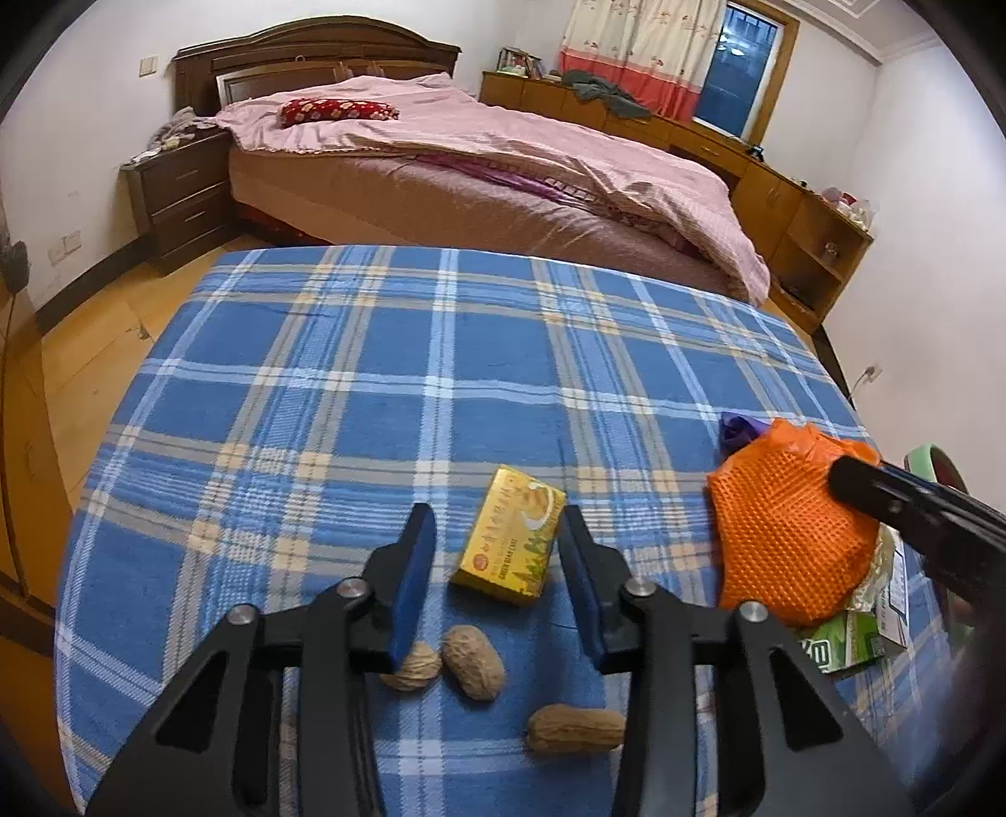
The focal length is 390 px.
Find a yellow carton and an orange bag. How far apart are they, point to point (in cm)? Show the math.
Yellow carton: at (504, 560), depth ≈ 11.3 cm
Orange bag: at (798, 551), depth ≈ 10.6 cm
Gap in the image plane ≈ 11.1 cm
Depth gap = 11.3 − 10.6 = 0.7 cm
Straight-line distance = √(gap in the image plane² + depth gap²) = √(11.1² + 0.7²) = 11.1 cm
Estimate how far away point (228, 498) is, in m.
0.12
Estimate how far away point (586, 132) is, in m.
1.57
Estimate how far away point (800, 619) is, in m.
0.09
